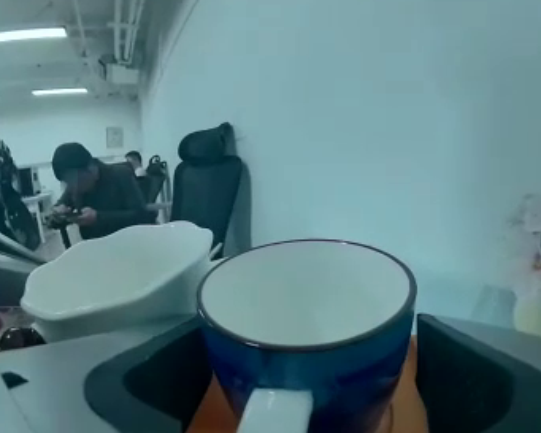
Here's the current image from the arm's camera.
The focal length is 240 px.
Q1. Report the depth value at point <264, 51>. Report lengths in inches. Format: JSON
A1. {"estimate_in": 27.5}

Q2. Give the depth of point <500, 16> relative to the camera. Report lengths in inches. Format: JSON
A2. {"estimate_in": 7.1}

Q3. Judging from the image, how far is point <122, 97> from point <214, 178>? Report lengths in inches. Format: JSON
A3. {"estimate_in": 186.3}

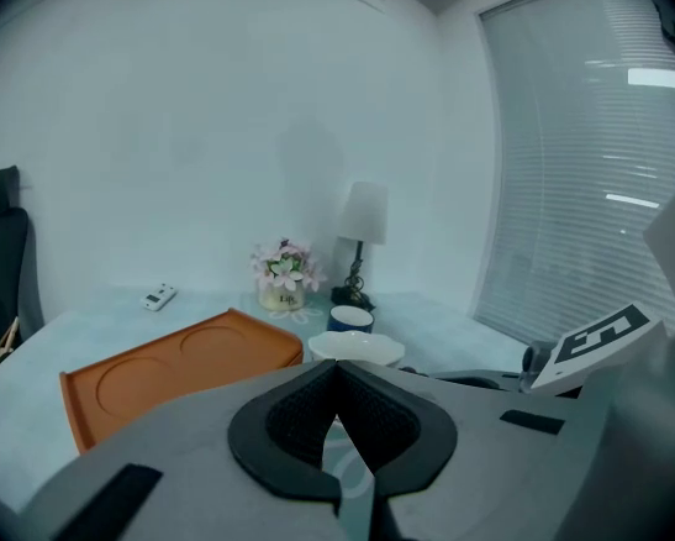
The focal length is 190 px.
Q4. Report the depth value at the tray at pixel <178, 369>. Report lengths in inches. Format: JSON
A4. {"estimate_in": 5.5}

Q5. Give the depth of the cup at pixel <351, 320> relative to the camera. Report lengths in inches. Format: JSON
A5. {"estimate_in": 11.6}

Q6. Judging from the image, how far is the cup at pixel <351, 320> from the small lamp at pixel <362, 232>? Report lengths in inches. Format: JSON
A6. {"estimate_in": 11.6}

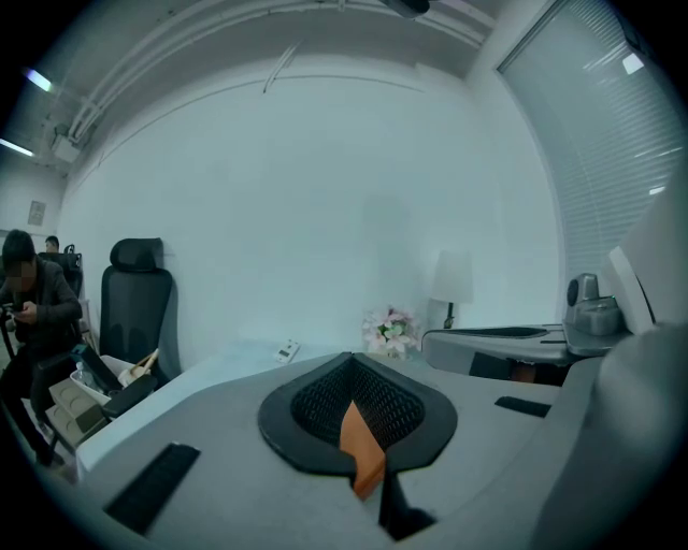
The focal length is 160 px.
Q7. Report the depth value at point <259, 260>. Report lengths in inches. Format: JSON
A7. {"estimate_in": 21.6}

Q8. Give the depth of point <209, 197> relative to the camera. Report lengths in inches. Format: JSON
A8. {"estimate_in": 20.8}

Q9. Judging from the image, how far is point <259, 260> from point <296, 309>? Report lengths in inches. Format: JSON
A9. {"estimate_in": 8.8}

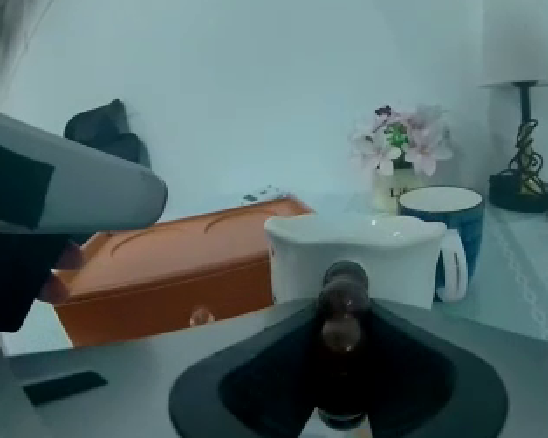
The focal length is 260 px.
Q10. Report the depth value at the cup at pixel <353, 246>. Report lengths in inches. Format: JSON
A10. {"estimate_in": 4.5}

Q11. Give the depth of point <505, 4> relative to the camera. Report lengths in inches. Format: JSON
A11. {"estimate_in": 8.4}

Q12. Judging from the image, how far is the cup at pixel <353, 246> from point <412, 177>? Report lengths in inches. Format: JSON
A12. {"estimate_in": 13.3}

